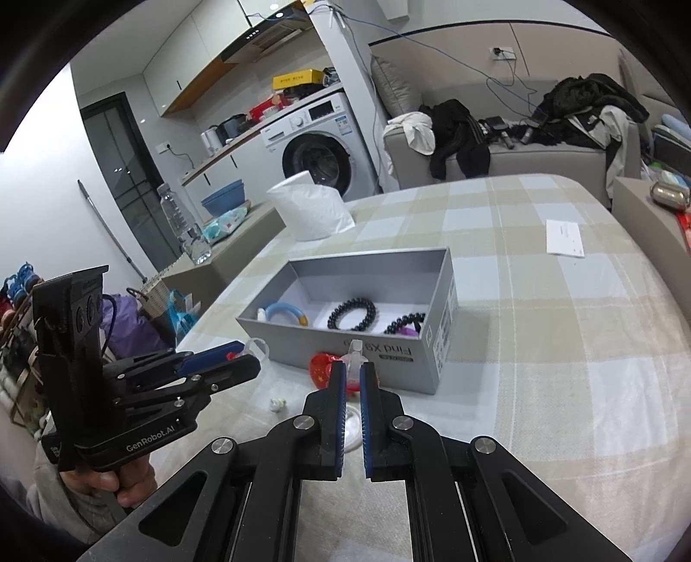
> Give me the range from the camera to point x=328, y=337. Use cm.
approximately 18.1 centimeters
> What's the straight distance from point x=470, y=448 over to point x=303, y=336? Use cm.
approximately 15.3 centimeters
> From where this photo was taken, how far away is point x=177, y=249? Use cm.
approximately 197.5 centimeters
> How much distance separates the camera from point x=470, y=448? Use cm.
approximately 6.2 centimeters
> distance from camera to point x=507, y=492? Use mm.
approximately 44 millimeters
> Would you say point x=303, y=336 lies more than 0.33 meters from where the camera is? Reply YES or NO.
NO
